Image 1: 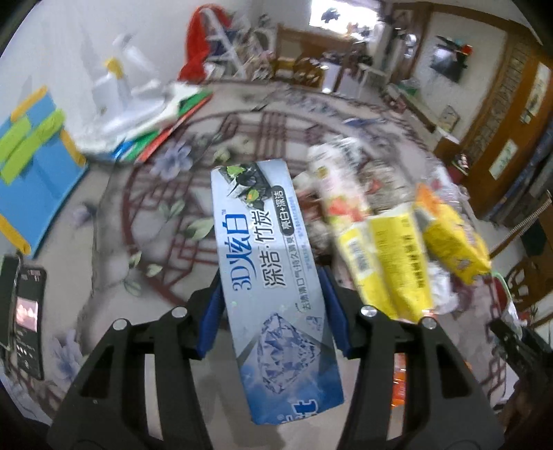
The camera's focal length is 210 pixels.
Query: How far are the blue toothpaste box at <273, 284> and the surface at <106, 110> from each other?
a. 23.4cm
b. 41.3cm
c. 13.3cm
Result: b
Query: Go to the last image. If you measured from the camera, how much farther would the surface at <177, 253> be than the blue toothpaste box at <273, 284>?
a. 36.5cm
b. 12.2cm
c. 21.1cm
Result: b
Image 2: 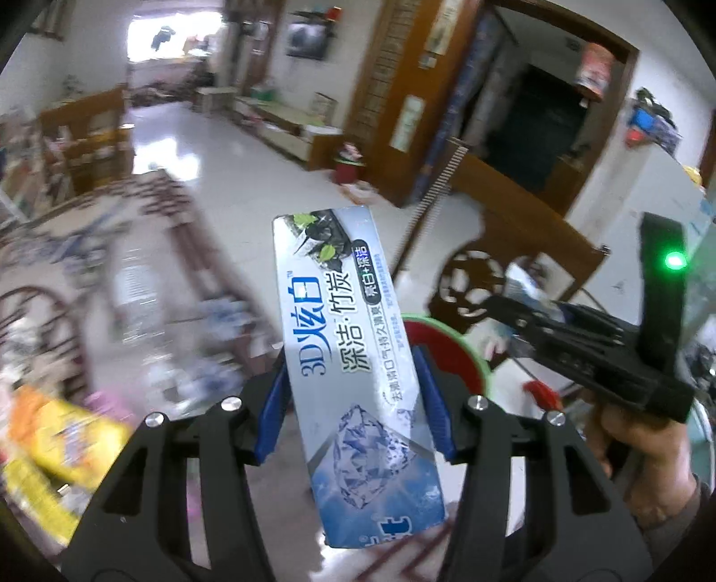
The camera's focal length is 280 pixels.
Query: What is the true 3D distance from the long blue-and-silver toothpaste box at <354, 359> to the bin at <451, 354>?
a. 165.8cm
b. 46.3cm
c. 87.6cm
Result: b
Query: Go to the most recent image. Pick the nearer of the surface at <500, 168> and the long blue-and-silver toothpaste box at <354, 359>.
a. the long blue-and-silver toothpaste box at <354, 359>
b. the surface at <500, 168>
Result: a
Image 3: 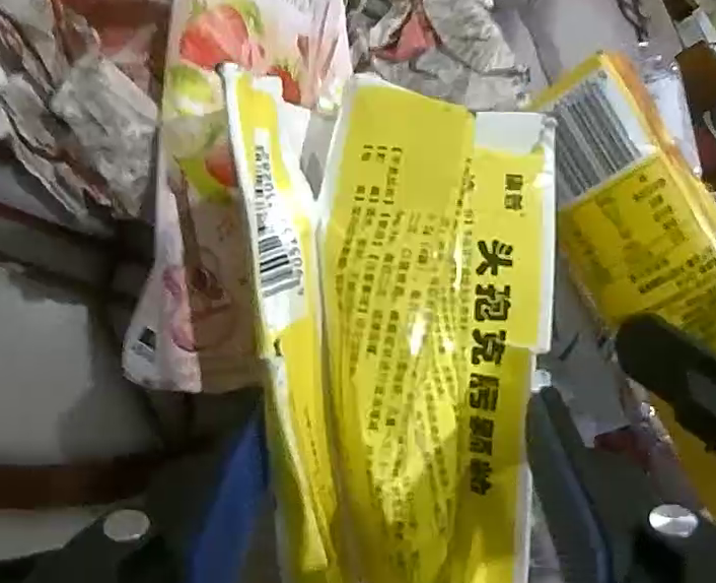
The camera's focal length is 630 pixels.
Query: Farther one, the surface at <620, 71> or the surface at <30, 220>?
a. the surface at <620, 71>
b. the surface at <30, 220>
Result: b
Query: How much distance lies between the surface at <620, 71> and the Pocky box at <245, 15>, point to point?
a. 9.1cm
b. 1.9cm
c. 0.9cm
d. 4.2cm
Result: a
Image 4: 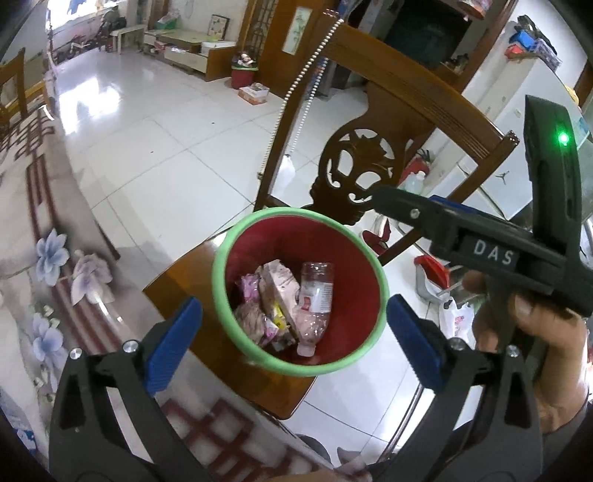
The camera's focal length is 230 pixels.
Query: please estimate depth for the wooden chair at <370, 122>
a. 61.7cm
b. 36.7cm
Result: b
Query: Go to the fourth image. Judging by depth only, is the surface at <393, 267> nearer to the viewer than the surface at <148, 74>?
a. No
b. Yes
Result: b
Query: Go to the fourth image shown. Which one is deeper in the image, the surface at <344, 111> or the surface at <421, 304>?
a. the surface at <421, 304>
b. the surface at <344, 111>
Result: b
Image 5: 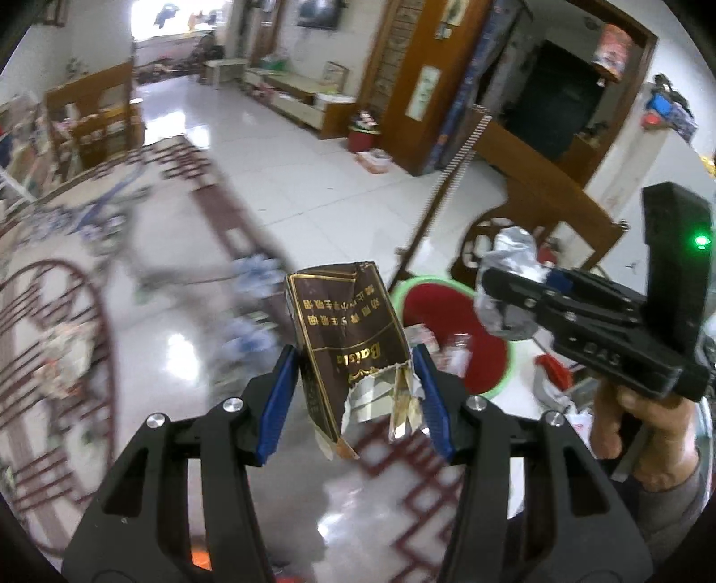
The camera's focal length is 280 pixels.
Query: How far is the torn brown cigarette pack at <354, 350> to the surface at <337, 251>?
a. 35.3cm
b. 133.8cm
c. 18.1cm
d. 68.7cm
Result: b
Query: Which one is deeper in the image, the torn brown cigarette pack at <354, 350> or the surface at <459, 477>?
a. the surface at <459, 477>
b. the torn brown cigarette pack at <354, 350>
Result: a
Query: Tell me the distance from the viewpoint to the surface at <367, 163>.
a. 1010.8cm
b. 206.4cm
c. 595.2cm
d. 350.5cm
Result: b
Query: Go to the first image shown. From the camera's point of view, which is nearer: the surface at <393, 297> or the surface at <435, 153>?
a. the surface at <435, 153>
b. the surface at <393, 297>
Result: b
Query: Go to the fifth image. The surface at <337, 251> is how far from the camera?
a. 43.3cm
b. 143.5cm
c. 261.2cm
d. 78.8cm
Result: b
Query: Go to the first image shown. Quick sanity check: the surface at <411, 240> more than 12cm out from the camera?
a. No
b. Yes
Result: b
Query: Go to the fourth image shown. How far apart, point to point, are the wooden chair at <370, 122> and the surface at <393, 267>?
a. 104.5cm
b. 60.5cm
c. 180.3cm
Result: a
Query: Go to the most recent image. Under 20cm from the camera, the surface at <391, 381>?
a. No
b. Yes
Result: b
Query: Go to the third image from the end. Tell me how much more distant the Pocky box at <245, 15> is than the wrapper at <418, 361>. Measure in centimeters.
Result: 2.4cm
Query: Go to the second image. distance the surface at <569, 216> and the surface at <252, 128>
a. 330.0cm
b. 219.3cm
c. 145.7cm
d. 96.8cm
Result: a
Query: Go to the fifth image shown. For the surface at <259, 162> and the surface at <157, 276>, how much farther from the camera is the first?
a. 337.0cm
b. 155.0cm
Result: b
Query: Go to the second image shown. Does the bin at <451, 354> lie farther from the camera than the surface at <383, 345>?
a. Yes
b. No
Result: a
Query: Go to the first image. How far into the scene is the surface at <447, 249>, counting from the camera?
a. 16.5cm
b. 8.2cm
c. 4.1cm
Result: a
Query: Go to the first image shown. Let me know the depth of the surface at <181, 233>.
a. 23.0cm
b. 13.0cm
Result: a
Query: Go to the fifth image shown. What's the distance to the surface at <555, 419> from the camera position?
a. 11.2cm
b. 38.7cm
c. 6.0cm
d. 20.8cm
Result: c
